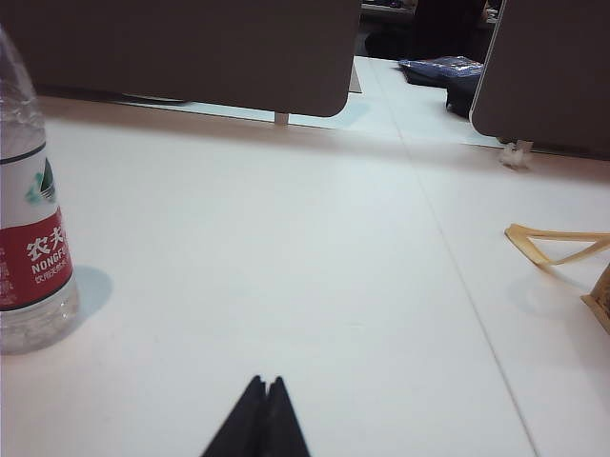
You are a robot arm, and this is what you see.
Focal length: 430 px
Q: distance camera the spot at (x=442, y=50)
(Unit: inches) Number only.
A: 89.4
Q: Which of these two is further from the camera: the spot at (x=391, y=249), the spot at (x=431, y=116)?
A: spot at (x=431, y=116)
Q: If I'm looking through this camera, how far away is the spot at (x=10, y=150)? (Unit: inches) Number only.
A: 8.6
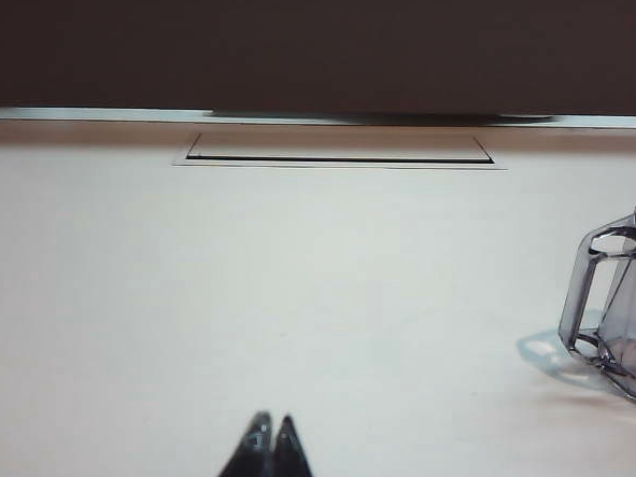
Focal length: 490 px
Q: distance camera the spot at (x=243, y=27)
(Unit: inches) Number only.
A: 24.4
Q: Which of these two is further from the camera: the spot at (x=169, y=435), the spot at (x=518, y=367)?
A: spot at (x=518, y=367)
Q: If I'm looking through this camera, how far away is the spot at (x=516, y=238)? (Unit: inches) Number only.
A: 17.4
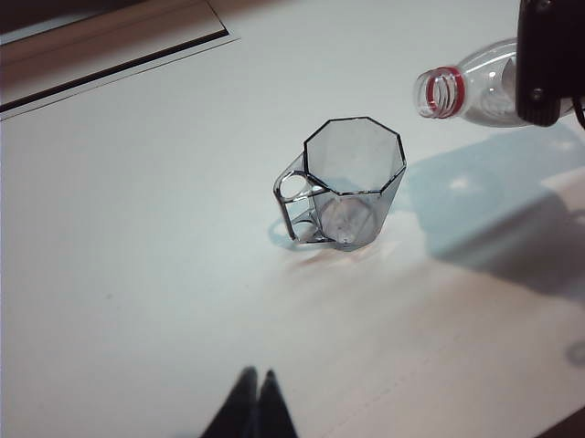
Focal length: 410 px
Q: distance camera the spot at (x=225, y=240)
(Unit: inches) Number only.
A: 16.0
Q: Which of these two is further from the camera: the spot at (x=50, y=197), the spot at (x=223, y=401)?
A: spot at (x=50, y=197)
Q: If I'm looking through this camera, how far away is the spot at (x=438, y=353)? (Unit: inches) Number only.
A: 13.4
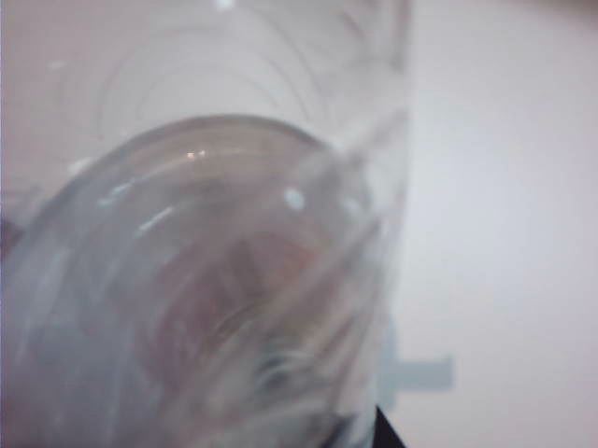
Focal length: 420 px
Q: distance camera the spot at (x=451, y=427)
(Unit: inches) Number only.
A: 10.8
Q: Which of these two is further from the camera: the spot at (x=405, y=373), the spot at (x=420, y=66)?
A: spot at (x=420, y=66)
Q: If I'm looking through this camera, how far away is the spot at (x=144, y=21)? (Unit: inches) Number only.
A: 13.1
